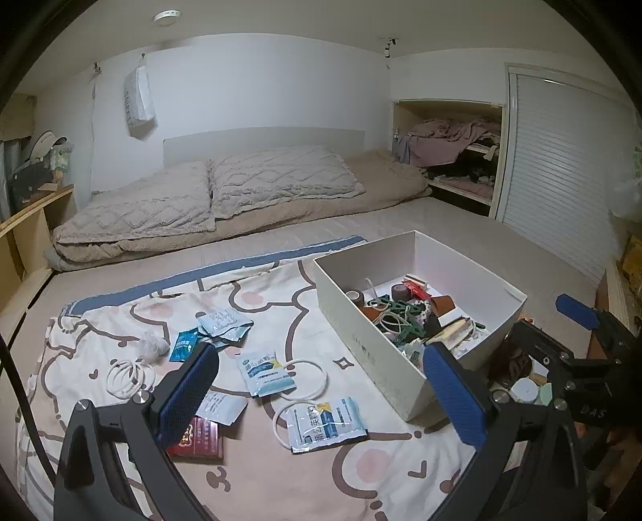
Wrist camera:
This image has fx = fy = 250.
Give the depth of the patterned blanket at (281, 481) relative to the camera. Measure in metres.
0.212 metres
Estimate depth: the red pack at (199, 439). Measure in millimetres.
230 millimetres
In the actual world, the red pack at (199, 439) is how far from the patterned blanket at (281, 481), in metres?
0.113 metres
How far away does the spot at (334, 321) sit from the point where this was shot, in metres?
0.443 metres
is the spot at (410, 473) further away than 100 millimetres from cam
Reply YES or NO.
YES
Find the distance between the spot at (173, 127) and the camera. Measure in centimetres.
87.3 centimetres
